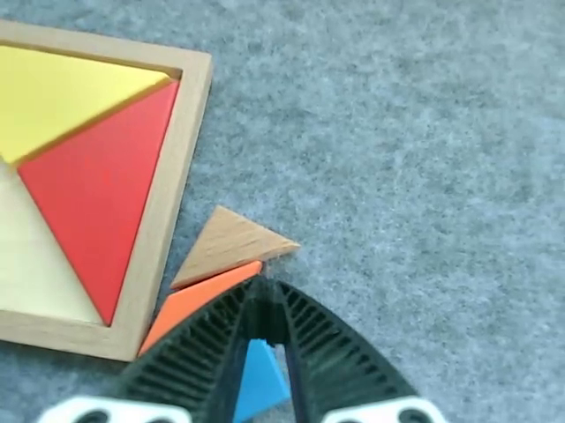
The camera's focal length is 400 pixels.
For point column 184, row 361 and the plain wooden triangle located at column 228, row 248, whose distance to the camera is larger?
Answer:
plain wooden triangle located at column 228, row 248
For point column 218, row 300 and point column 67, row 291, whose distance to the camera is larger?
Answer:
point column 67, row 291
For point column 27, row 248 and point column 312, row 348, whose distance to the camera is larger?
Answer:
point column 27, row 248
